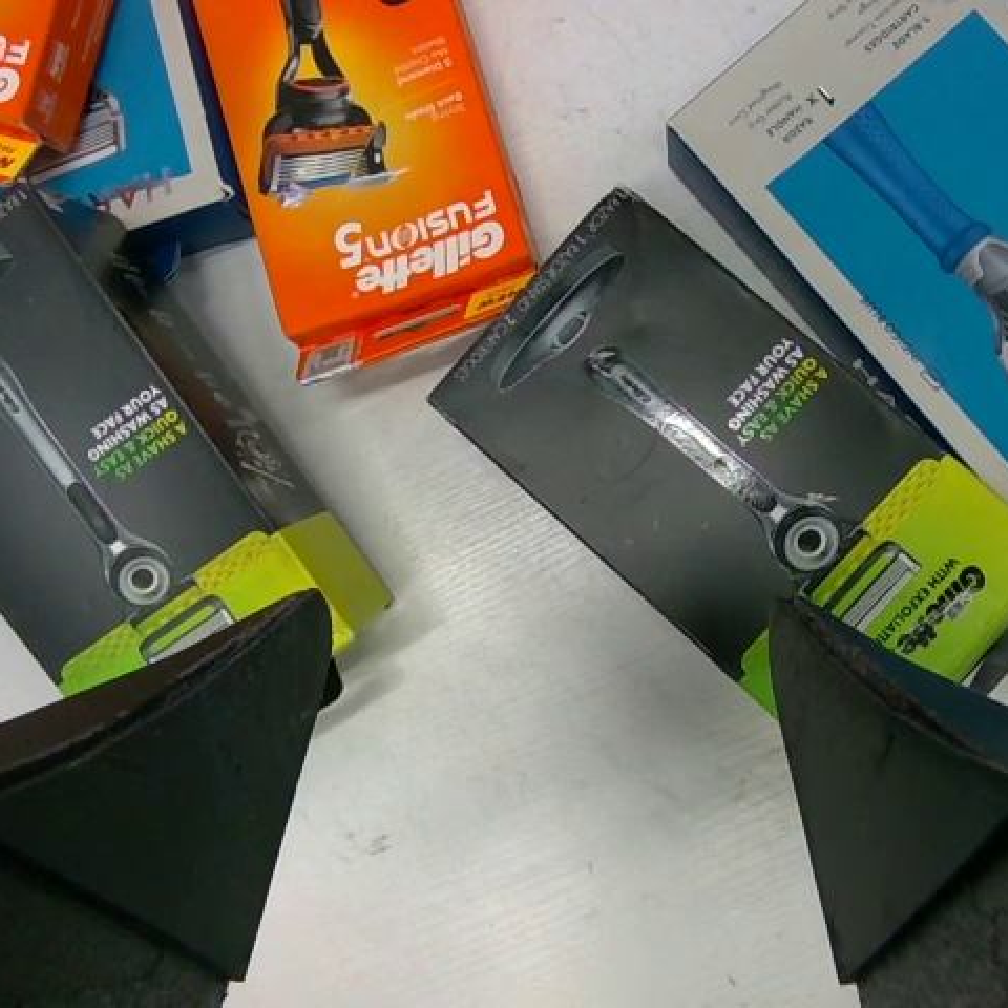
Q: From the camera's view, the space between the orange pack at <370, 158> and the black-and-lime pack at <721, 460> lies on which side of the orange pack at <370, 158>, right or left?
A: right
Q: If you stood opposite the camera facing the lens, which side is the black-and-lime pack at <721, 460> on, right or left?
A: left
